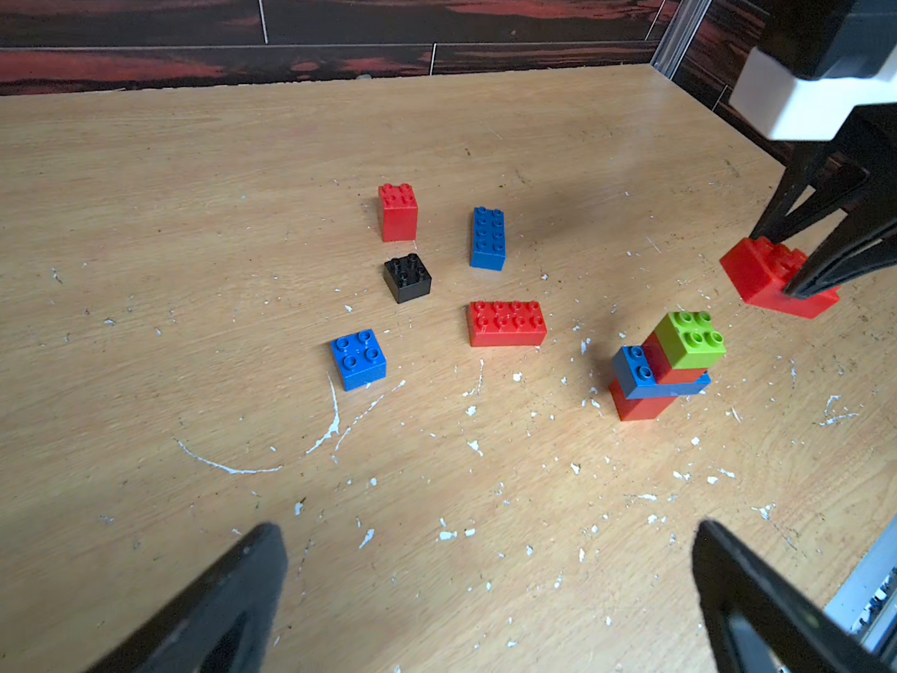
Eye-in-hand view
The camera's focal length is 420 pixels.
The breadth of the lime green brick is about 3.6 centimetres.
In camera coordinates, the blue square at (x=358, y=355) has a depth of 30.4 centimetres.
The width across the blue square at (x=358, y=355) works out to 3.2 centimetres.
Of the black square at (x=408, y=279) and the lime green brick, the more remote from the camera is the black square.
